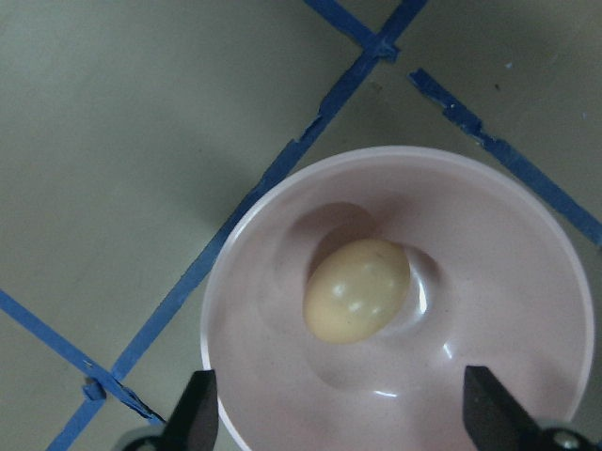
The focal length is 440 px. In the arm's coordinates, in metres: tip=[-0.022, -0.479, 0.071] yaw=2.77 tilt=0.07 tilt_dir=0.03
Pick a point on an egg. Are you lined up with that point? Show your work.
Egg: pixel (356, 291)
Going straight down, the gripper lands at: (336, 341)
Offset right in the picture ≈ 0.008 m
Offset up in the picture ≈ 0.024 m
Picture right, in the arm's axes = (cos(yaw), sin(yaw)) = (cos(2.77), sin(2.77)) = (-0.932, 0.363)
Picture up, in the arm's axes = (-sin(yaw), cos(yaw)) = (-0.363, -0.932)
Move = offset right × picture right + offset up × picture up = 0.008 × (-0.932, 0.363) + 0.024 × (-0.363, -0.932) = (-0.016, -0.019) m
Goal = tip + move = (-0.022, -0.479) + (-0.016, -0.019) = (-0.038, -0.498) m
Distance to move = √((-0.016)² + (-0.019)²) = 0.025 m
Lined up (within 0.02 m)? 0.025 ≥ 0.02, so no
